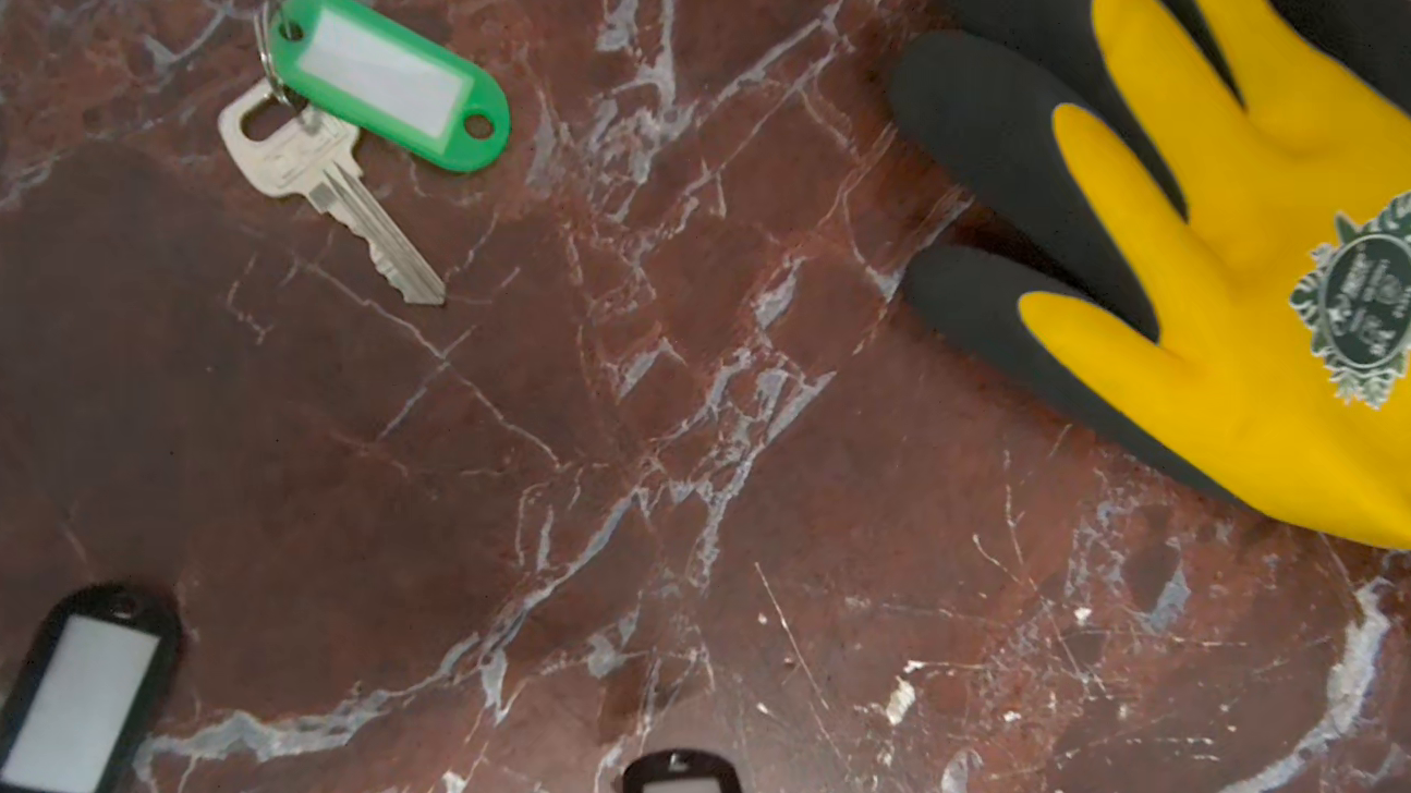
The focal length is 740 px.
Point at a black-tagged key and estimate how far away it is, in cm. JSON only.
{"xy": [95, 679], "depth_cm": 13.6}
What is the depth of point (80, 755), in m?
0.135
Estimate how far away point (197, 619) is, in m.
0.144
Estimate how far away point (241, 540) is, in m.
0.146
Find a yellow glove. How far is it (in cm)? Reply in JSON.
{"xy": [1337, 333], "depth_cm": 16.8}
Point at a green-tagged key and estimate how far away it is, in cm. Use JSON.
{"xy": [342, 57], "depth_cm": 14.9}
